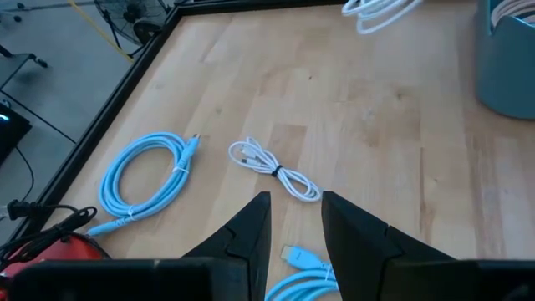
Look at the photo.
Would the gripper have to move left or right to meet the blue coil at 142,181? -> left
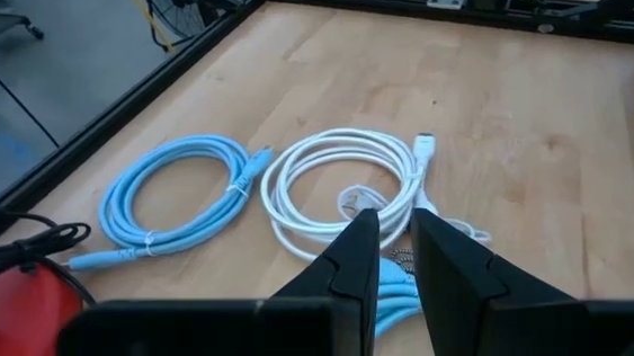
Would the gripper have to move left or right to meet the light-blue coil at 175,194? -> left
